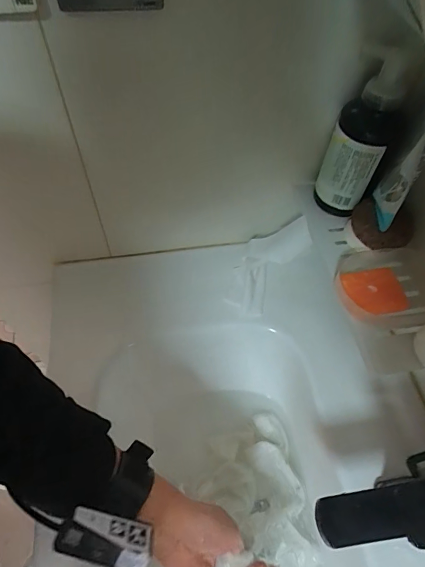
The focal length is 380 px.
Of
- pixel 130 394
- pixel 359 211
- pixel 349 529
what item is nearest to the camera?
pixel 349 529

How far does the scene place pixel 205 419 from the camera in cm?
55.3

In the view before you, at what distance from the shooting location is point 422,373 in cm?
47.1

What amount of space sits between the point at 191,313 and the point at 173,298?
37 mm

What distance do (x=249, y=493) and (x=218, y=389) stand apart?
0.147 metres

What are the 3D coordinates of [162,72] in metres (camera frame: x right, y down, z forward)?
(-0.066, -0.278, 0.493)

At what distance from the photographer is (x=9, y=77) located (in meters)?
0.333

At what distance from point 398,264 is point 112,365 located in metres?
0.392

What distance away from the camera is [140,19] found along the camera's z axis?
0.348 metres

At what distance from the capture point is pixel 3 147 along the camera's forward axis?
42.1 cm

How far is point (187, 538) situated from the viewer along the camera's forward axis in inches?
13.49

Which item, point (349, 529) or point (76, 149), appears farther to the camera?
point (76, 149)

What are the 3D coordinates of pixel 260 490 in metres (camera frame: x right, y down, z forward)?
(0.067, 0.291, 0.527)

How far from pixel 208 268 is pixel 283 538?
38.7 cm

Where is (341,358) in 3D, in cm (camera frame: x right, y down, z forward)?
(18.4, 10.6, 53.4)

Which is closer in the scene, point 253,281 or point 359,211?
point 359,211

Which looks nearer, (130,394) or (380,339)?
(380,339)

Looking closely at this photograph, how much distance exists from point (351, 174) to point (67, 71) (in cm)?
34.3

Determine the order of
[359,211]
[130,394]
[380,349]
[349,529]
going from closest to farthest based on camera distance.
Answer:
[349,529], [380,349], [359,211], [130,394]

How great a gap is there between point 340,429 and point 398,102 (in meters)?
0.391

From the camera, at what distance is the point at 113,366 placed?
0.518 m

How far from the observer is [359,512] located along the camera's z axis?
12.85 inches

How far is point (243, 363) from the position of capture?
570mm
